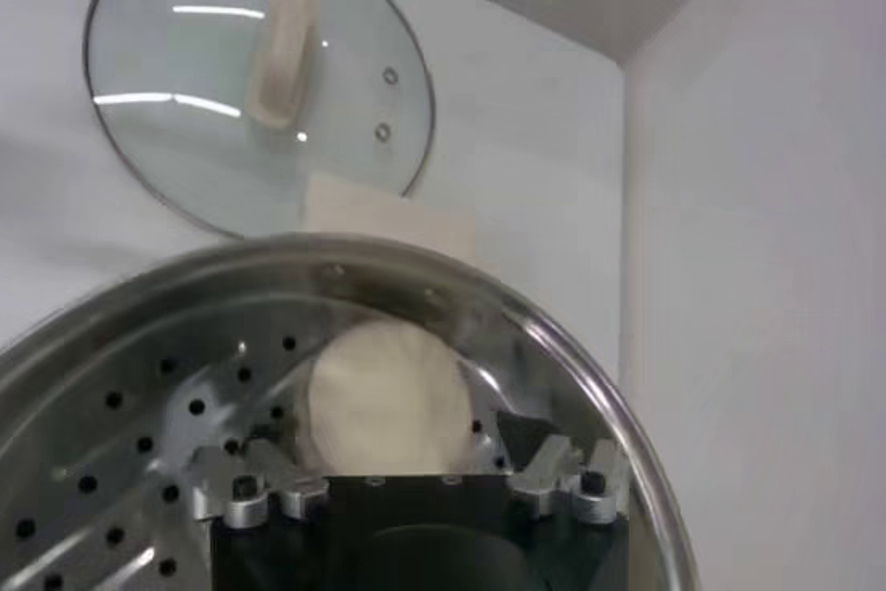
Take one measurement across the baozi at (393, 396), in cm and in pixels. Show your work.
Real span ≈ 8.0 cm
Opposite edges: (305, 396), (469, 396)
Apparent span = 469 − 305 = 164 px
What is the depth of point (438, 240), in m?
0.23
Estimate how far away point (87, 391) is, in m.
0.21
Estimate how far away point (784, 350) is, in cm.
38.0
